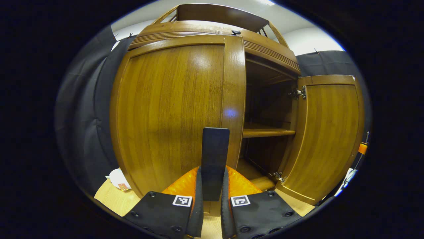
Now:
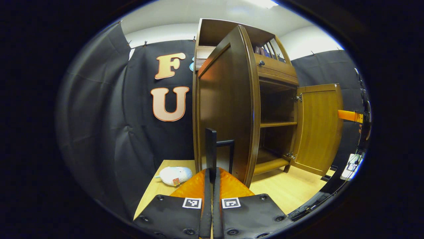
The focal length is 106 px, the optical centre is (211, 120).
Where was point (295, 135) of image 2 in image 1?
[290, 150]
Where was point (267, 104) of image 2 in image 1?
[255, 102]
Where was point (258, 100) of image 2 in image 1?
moved
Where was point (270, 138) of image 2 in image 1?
[254, 148]
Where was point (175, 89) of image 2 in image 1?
hidden
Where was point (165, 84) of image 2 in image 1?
hidden
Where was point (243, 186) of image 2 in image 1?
on the gripper
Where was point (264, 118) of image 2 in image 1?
[249, 119]
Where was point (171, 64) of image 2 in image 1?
hidden
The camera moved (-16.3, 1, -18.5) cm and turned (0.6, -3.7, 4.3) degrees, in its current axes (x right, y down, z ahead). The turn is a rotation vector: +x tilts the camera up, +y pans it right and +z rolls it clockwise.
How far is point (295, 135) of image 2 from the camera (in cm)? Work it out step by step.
Same point in image 1: (290, 150)
Lens distortion: too large to triangulate
Depth by eye ~ 46.7 cm
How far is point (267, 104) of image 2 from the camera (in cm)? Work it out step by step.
Same point in image 1: (255, 102)
Lens distortion: too large to triangulate
Depth by eye ~ 74.4 cm
